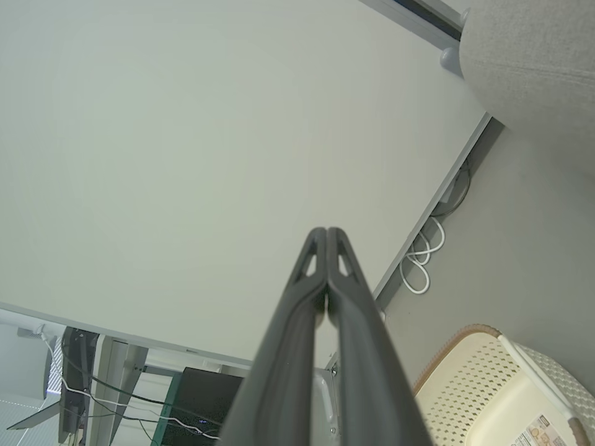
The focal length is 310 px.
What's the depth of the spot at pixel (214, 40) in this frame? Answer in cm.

Somewhere near 55.7 centimetres.

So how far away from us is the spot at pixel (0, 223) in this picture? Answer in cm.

70.5 centimetres from the camera.

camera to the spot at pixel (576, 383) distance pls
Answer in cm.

34.9 centimetres from the camera.

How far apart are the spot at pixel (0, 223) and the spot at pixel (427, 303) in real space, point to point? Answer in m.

Looks like 0.999 metres.

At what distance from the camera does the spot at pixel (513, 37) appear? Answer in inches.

Around 9.6 inches.

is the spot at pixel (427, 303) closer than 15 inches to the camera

no

